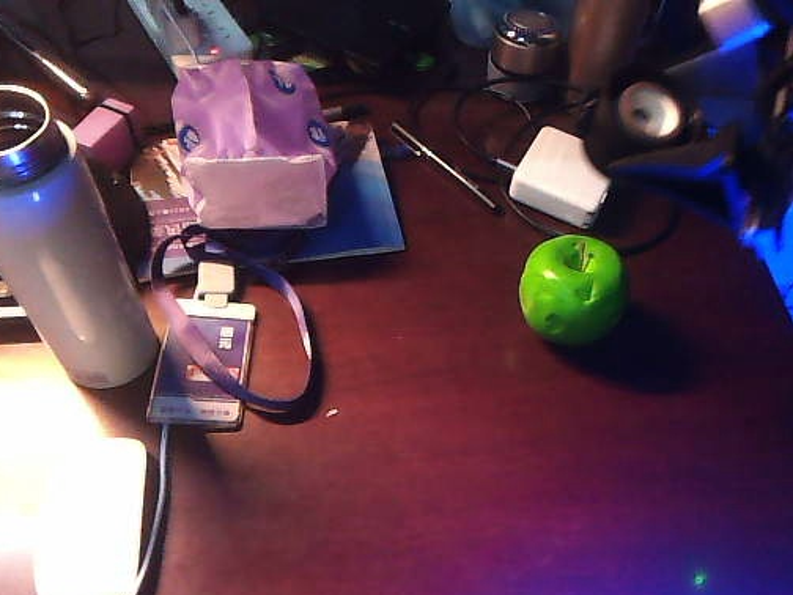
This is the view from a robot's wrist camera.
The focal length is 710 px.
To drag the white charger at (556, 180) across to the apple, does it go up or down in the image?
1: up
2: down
2
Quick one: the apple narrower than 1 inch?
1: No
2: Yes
1
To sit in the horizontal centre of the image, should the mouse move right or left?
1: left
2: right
2
